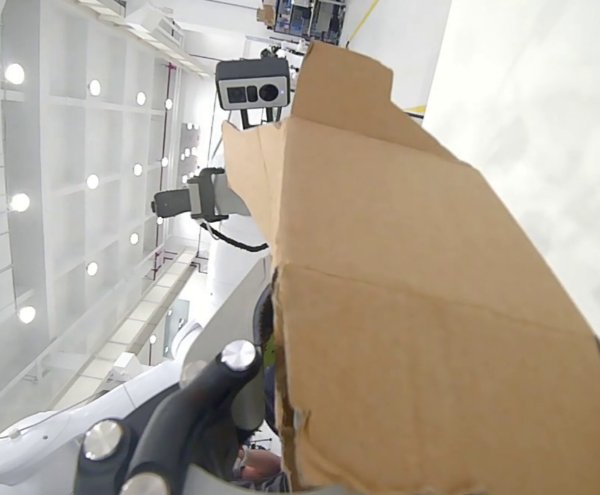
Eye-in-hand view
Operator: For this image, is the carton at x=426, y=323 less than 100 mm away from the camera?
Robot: Yep
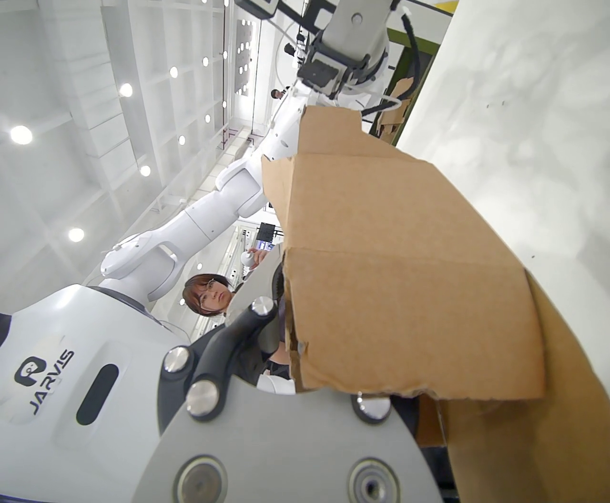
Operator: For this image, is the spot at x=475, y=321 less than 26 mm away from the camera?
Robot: Nope
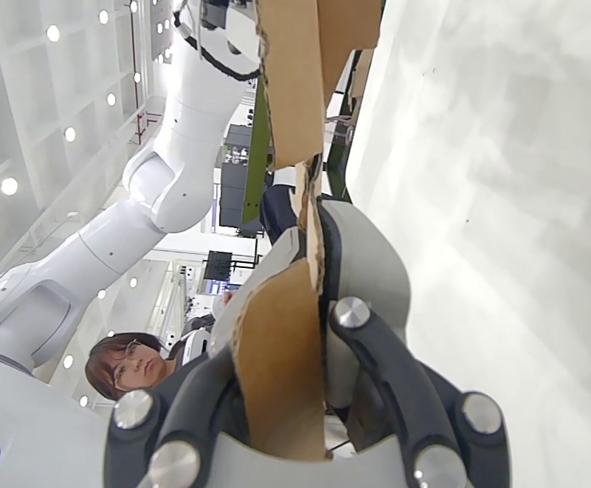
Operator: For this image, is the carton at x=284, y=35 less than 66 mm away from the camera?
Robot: Nope
